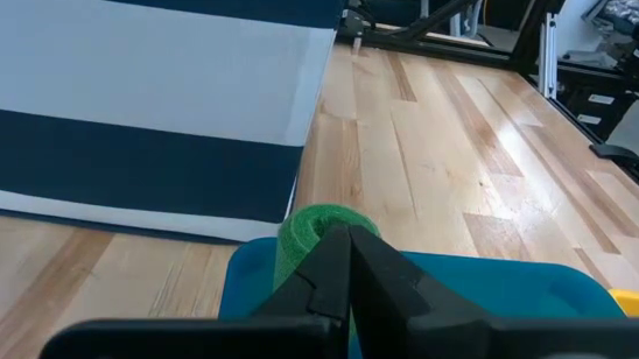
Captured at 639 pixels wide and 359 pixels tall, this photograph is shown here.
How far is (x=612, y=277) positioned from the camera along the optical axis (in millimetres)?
296

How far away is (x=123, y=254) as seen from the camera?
24.3 centimetres

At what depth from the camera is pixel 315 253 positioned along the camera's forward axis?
0.084 m

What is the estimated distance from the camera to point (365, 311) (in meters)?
0.084

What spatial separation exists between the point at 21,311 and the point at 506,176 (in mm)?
411

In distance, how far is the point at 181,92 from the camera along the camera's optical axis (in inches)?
7.19

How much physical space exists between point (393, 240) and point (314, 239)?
0.179m

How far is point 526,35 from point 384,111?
15.37 inches

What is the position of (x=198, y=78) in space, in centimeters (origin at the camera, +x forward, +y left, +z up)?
(17.7, 5.7, 4.8)

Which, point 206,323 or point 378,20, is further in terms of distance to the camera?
point 378,20

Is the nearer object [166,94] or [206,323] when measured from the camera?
[206,323]

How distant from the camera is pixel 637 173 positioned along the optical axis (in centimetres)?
44.3

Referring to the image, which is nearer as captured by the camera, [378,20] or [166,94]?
[166,94]

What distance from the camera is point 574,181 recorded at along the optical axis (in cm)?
40.5

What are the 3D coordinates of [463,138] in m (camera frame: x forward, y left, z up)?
(0.448, -0.171, 0.049)

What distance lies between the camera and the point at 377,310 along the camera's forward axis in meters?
0.074

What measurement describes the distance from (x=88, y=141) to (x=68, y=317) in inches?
3.82
